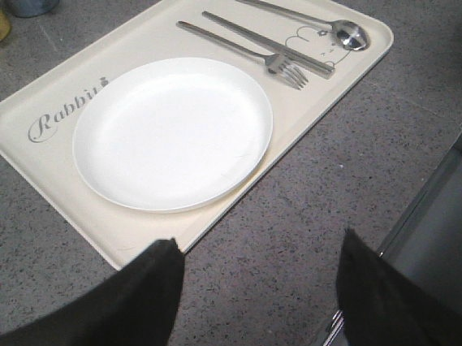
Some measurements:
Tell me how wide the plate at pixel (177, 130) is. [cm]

18.2 centimetres.

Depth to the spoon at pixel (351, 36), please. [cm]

44.8 centimetres.

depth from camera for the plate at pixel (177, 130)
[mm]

388 millimetres.

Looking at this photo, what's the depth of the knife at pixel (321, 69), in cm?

42.3 centimetres.

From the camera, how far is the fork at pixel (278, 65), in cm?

42.7 centimetres.

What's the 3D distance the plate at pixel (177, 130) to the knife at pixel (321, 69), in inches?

6.5 inches.

